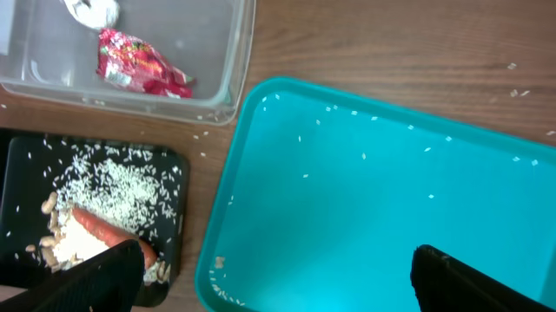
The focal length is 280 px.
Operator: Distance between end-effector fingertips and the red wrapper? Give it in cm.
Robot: The distance from the fingertips to the red wrapper is 33.4cm.
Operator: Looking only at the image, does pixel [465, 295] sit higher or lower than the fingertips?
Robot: Pixel [465, 295] is lower in the image.
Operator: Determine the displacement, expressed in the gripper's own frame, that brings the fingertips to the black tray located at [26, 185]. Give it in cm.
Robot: The TCP reaches the black tray located at [26, 185] after a tool-frame translation of 33.4cm to the left, 12.5cm down and 24.3cm forward.
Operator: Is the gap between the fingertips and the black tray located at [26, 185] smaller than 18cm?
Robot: no
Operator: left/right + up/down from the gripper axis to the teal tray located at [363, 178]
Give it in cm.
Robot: The alignment correction needed for the teal tray located at [363, 178] in the gripper's frame is 10.2cm to the right and 10.2cm down.
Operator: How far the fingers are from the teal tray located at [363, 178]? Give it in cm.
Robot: The Euclidean distance from the gripper fingertips to the teal tray located at [363, 178] is 26.6cm.
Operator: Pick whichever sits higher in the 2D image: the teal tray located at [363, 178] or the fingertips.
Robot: The teal tray located at [363, 178] is higher in the 2D image.
